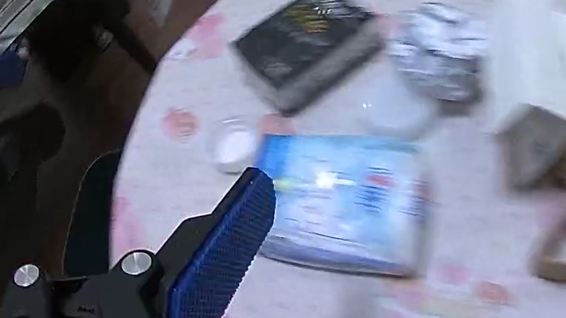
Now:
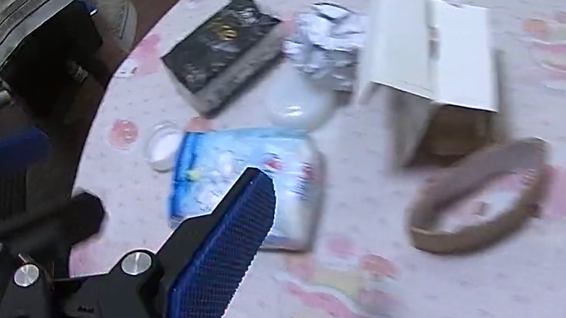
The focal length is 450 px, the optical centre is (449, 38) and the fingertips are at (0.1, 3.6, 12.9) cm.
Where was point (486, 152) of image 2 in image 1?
out of view
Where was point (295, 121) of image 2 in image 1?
[394, 130]
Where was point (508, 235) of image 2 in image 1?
out of view
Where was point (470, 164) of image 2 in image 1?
out of view
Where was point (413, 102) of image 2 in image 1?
[542, 122]
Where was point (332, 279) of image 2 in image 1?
[443, 308]
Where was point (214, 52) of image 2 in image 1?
[298, 44]
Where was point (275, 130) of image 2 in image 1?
[379, 141]
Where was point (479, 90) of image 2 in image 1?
out of view
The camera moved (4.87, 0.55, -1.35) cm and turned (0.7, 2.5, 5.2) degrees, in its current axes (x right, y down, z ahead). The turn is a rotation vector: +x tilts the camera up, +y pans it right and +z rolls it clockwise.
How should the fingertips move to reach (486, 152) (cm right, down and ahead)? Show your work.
Same point in image 1: out of view, so can't triangulate
Depth: about 17.8 cm
Right of the camera = (x - centre x) * depth / focal length = (486 - 449) * 17.8 / 450 = 1.5 cm
Down from the camera = (y - centre y) * depth / focal length = (152 - 38) * 17.8 / 450 = 4.5 cm
From the fingertips = (right, down, depth) - fingertips = (1.5, 4.5, 17.8) - (0.1, 3.6, 12.9) = (1.4, 0.9, 4.9) cm
Between the fingers? no
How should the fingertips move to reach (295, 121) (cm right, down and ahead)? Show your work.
Same point in image 1: (394, 130)
Lens distortion: too large to triangulate
Depth: about 21.7 cm
Right of the camera: about -7.9 cm
Down from the camera: about 4.2 cm
From the fingertips = (right, down, depth) - fingertips = (-7.9, 4.2, 21.7) - (0.1, 3.6, 12.9) = (-8.0, 0.6, 8.8) cm
Between the fingers? no
